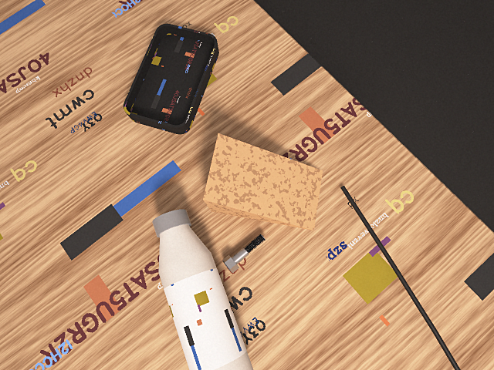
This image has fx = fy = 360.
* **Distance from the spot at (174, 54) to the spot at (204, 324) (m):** 0.264 m
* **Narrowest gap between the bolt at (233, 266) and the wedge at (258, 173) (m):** 0.012 m
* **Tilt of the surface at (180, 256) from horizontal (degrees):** 19 degrees
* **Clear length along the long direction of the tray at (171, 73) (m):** 0.101 m
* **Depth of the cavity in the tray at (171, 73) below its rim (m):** 0.014 m
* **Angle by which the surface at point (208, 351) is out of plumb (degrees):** 86 degrees
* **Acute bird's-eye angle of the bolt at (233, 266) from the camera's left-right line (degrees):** 40 degrees
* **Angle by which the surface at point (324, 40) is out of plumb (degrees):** 90 degrees
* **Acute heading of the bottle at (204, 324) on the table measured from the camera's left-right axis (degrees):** 68 degrees
